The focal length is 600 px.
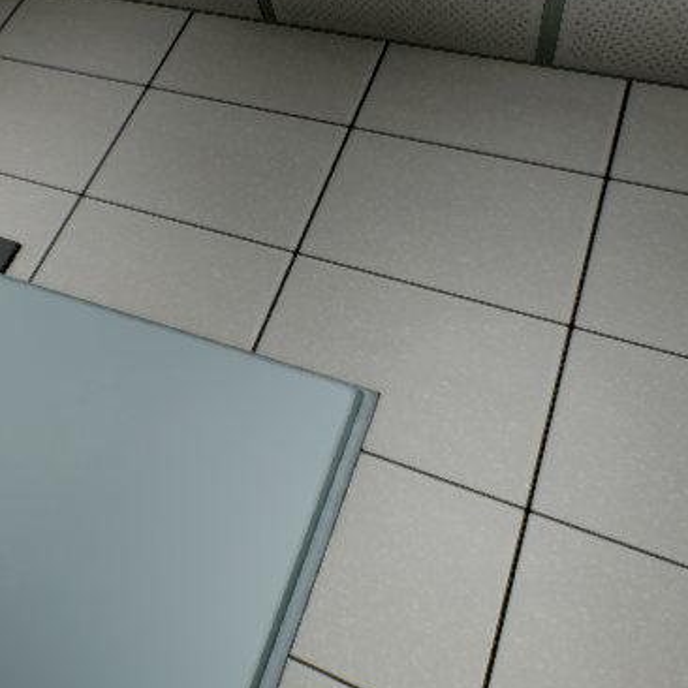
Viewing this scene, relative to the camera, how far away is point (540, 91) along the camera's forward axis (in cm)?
186

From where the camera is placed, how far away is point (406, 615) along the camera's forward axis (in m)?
1.47

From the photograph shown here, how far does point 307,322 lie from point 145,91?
3.76 ft

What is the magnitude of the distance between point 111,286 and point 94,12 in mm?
1288

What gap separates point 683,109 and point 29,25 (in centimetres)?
249

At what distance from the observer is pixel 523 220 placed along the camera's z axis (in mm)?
1730

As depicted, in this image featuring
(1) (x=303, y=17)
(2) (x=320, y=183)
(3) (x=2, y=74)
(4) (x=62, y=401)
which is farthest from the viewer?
(3) (x=2, y=74)

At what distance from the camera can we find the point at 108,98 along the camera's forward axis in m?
2.15

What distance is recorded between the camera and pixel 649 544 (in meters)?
1.43

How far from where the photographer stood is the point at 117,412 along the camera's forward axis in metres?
1.54

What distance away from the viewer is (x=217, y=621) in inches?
51.9

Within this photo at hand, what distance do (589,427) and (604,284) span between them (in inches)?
15.6

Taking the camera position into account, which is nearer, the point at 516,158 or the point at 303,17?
the point at 516,158

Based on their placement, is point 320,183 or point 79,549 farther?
point 320,183

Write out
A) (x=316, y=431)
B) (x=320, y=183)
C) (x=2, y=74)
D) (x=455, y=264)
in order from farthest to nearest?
(x=2, y=74) > (x=320, y=183) > (x=455, y=264) > (x=316, y=431)

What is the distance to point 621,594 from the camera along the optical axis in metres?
1.41

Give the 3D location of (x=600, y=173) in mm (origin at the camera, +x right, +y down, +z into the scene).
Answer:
(764, -513, 1738)

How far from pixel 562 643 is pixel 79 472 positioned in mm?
1178

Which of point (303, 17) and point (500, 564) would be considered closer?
point (500, 564)

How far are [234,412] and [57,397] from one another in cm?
51

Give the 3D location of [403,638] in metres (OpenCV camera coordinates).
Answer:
(0.13, 0.66, 1.46)

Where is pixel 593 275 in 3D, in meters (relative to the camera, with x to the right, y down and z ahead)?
(0.69, -0.20, 1.65)

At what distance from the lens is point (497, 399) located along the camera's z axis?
159cm
